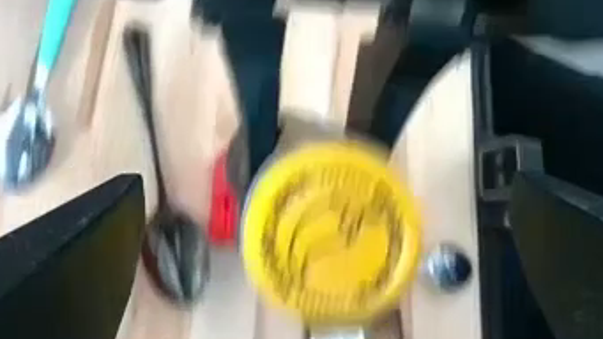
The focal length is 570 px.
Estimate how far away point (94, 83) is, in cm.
40.9
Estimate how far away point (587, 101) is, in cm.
82.4
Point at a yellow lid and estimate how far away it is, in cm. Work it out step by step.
Pixel: (333, 216)
Edges: (331, 142), (331, 322)
Apparent size = 322 - 142 = 180 px
Actual size ~ 4.8 cm
Depth = focal length * actual size / apparent size = 570 * 4.8 / 180 = 15.2 cm
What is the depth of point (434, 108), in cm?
49.8
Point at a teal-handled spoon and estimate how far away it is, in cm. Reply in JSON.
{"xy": [22, 140], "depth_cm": 37.4}
